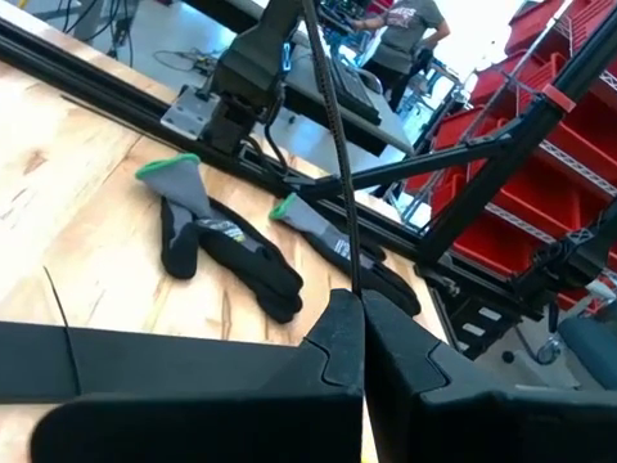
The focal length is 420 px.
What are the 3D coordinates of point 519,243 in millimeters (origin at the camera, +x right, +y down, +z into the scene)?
(1135, 66, 2182)

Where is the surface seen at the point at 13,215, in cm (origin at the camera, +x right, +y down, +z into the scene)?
(-24.0, -1.3, 34.3)

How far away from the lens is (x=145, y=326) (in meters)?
0.326

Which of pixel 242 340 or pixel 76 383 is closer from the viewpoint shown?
pixel 76 383

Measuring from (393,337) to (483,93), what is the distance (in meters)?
2.660

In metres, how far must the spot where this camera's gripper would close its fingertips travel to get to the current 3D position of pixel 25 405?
0.237

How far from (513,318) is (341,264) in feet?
1.351

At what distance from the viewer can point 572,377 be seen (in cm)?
244.6

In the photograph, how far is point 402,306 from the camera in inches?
21.18

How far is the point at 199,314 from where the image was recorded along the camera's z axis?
1.190 ft

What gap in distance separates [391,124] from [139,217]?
0.809 m

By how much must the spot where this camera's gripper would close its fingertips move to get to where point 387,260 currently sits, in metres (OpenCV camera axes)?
(0.109, 0.025, 0.534)

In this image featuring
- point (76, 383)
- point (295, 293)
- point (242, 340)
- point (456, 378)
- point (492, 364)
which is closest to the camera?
point (456, 378)

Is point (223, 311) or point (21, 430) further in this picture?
point (223, 311)

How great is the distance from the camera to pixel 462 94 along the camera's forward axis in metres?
2.775

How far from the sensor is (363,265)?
550mm

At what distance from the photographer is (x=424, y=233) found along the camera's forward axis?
0.710 metres

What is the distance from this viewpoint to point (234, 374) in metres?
0.325

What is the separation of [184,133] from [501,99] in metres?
2.091

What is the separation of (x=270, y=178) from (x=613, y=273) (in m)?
2.499

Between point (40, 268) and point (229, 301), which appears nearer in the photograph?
point (40, 268)

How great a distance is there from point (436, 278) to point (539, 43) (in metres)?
1.951

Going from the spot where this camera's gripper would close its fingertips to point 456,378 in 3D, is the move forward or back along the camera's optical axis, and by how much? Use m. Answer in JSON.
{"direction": "back", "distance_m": 0.050}

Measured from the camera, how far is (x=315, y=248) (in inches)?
21.80

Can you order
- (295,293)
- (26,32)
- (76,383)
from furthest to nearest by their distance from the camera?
(26,32), (295,293), (76,383)

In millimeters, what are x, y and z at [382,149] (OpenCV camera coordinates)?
(176, -194, 985)

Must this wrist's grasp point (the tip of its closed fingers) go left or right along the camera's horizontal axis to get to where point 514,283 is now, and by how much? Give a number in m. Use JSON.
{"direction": "right", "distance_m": 0.377}
